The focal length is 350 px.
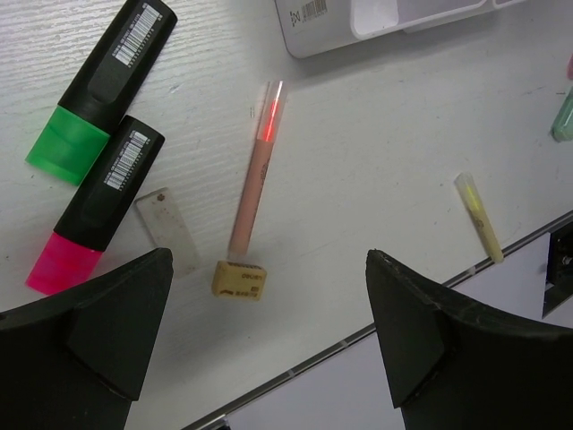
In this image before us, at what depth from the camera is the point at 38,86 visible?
0.173 metres

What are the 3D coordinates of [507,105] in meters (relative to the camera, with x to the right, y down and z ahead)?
(0.212, -0.105, 0.324)

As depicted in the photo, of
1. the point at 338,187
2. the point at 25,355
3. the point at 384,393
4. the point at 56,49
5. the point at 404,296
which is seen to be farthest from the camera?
the point at 384,393

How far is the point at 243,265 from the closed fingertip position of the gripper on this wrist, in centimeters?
9.2

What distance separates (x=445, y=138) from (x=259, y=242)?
186 millimetres

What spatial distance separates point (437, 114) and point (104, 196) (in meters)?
0.258

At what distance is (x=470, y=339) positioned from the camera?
0.067 meters

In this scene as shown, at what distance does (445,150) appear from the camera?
30.3 centimetres

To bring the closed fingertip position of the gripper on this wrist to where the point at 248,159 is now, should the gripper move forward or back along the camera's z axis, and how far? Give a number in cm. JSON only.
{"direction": "forward", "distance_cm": 7.9}

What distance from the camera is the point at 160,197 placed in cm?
20.1

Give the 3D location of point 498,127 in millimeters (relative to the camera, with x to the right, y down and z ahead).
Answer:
(205, -85, 326)

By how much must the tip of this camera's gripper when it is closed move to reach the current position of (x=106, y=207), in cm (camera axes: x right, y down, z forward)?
(-8.7, -2.3, 3.7)

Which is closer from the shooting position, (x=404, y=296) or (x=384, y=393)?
(x=404, y=296)

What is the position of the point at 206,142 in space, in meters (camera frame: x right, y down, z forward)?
(-0.045, -0.046, 0.215)

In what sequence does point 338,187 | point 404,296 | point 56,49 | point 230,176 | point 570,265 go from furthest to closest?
point 570,265 → point 338,187 → point 230,176 → point 56,49 → point 404,296

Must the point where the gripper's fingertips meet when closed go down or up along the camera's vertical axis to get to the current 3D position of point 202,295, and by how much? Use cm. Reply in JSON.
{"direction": "down", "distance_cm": 3.5}

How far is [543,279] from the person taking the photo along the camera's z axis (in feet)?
1.381

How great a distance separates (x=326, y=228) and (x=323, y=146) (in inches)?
2.44

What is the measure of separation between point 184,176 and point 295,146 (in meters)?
0.078

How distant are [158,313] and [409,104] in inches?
9.43

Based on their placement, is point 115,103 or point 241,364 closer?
point 115,103

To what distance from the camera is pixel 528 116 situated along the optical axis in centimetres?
34.1

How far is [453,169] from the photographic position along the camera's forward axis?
1.028 ft

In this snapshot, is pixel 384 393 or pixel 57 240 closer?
pixel 57 240

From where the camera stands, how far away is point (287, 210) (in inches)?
9.86

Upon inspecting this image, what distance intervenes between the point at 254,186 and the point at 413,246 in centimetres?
16.8

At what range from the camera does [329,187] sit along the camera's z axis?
0.858ft
